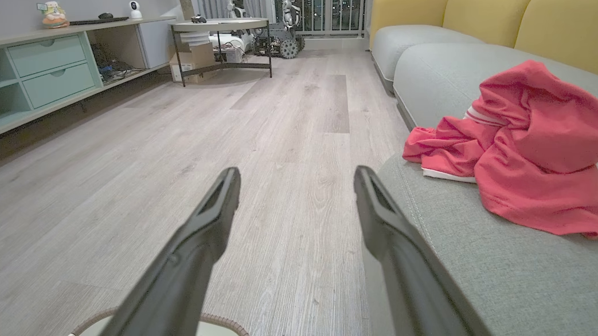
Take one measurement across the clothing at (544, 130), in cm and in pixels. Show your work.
Actual span ≈ 16.4 cm
Opposite edges: (493, 213), (573, 85)
Span in the image = sqrt((573 - 493)^2 + (213 - 85)^2) = 151 px
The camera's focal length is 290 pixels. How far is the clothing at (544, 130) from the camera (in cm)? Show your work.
Distance = focal length * actual span / span in the image = 290 * 16.4 / 151 = 31.5 cm
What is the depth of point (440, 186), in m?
0.41
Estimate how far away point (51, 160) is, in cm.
128.8
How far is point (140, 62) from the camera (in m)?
2.14
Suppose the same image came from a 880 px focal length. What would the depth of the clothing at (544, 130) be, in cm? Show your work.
Distance = focal length * actual span / span in the image = 880 * 16.4 / 151 = 95.6 cm
